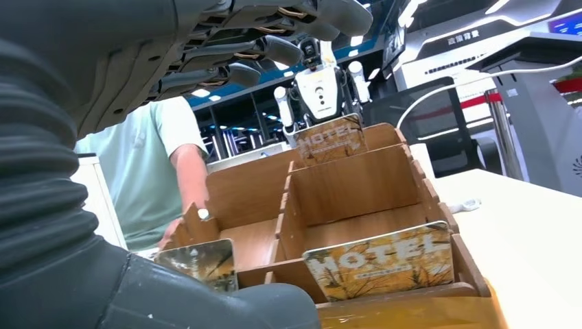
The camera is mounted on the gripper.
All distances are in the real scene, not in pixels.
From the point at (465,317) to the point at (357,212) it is 13.5 centimetres.
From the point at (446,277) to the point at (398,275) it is 2.0 centimetres.
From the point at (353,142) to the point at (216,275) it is 14.2 centimetres.
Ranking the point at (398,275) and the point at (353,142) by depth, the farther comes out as the point at (353,142).
